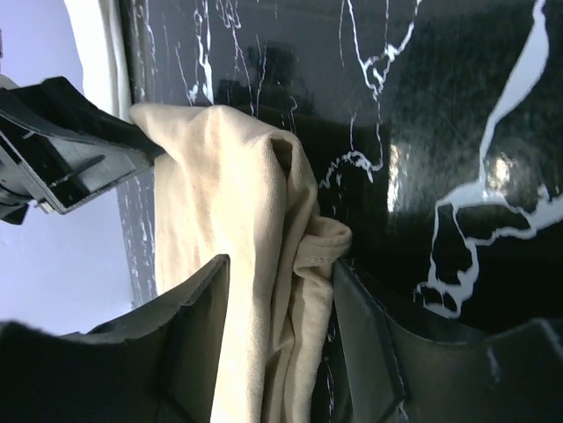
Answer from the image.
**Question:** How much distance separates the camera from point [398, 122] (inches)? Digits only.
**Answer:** 4.5

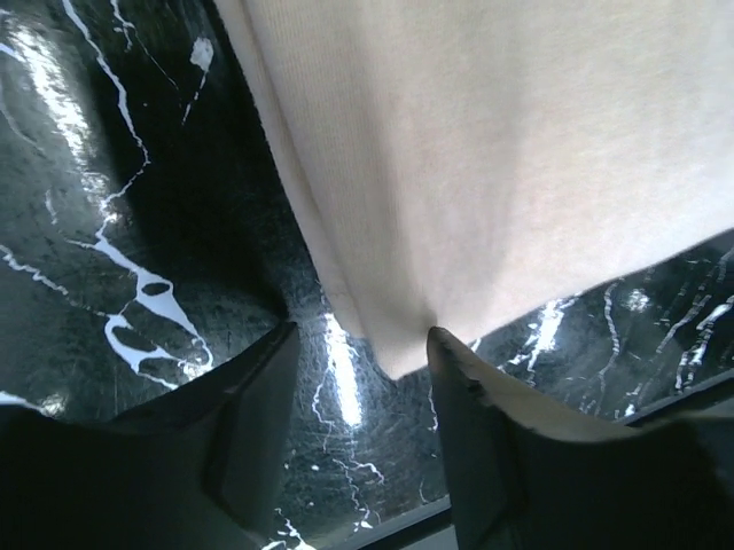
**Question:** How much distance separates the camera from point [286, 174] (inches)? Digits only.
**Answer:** 4.6

